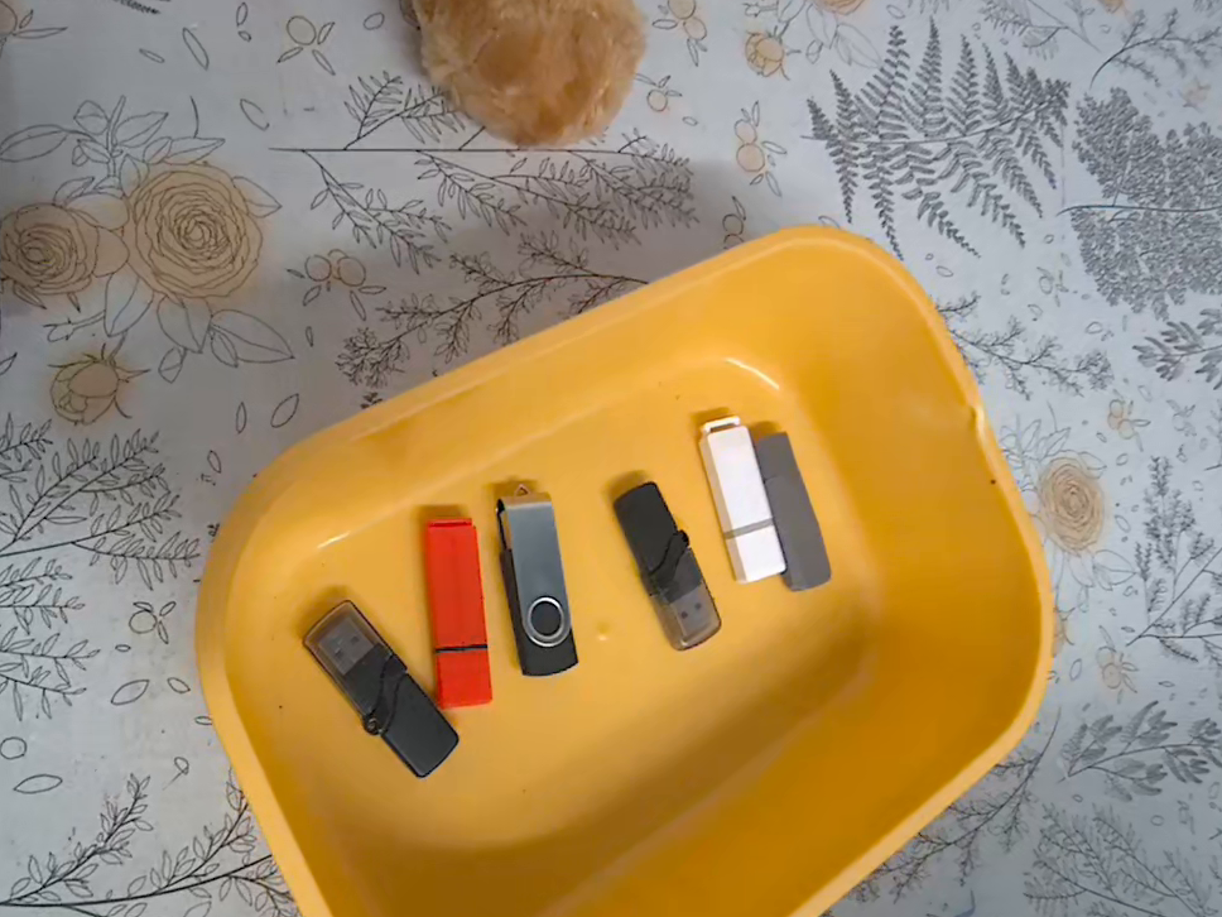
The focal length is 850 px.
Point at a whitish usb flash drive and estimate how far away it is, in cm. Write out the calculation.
Position in the image: (732, 469)
Edges: (718, 419), (762, 577)
Span in the image = sqrt((762 - 718)^2 + (577 - 419)^2) = 164 px
True span ≈ 5.6 cm
Distance from the camera = focal length * true span / span in the image = 850 * 5.6 / 164 = 29.0 cm
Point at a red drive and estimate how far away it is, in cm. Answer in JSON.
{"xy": [455, 579], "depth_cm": 27.1}
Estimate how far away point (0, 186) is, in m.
0.245
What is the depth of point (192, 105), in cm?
26.5
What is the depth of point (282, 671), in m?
0.256
